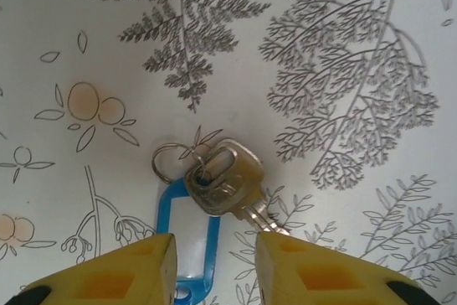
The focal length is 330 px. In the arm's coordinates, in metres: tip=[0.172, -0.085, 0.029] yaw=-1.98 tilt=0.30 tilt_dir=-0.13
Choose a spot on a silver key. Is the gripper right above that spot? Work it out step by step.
Silver key: at (228, 183)
Going straight down, the gripper lands at: (220, 218)
Offset right in the picture ~ 0.002 m
Offset up in the picture ~ 0.012 m
Picture right, in the arm's axes = (cos(yaw), sin(yaw)) = (cos(-1.98), sin(-1.98)) = (-0.398, -0.917)
Picture up, in the arm's axes = (-sin(yaw), cos(yaw)) = (0.917, -0.398)
Move = offset right * picture right + offset up * picture up = 0.002 * (-0.398, -0.917) + 0.012 * (0.917, -0.398) = (0.010, -0.007) m
Goal = tip + move = (0.172, -0.085) + (0.010, -0.007) = (0.182, -0.092) m
Length of the move = sqrt(0.010**2 + (-0.007)**2) = 0.012 m
Lined up (within 0.02 m)? 0.012 < 0.02, so yes
